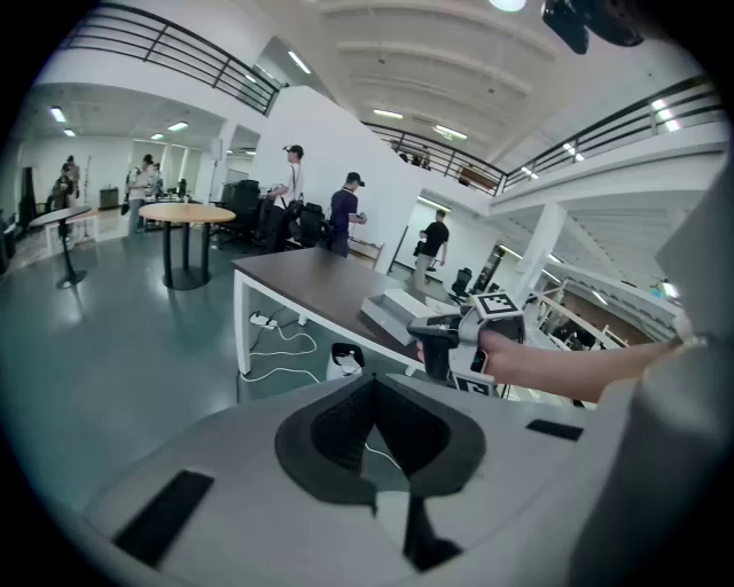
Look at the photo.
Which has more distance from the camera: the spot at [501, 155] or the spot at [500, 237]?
The spot at [500, 237]
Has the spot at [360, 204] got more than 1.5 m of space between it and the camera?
Yep
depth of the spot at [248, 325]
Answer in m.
About 0.83 m
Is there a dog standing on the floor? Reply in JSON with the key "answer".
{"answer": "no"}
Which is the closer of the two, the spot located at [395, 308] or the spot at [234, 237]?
The spot located at [395, 308]
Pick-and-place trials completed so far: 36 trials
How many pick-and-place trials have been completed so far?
36 trials
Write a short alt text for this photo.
Fisheye view of people in a large open workspace
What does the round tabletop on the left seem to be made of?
Light-coloured wood
